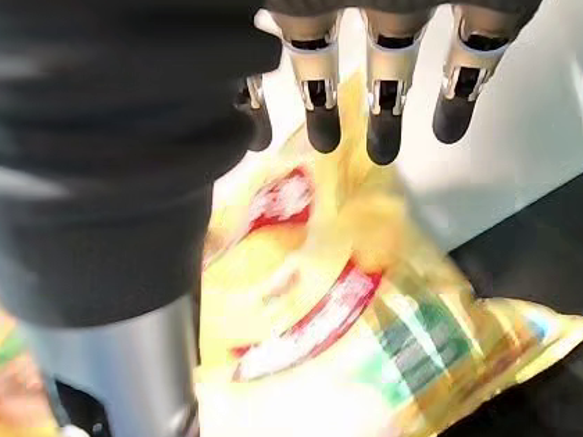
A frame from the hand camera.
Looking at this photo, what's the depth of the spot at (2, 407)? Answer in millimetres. The spot at (2, 407) sits about 269 mm away.
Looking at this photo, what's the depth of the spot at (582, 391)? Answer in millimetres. The spot at (582, 391) sits about 206 mm away.
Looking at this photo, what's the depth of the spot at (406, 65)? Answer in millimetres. The spot at (406, 65) sits about 147 mm away.
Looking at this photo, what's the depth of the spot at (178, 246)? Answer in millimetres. The spot at (178, 246) sits about 65 mm away.
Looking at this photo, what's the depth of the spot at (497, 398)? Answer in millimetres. The spot at (497, 398) sits about 234 mm away.
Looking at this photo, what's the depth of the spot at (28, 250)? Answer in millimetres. The spot at (28, 250) sits about 56 mm away.
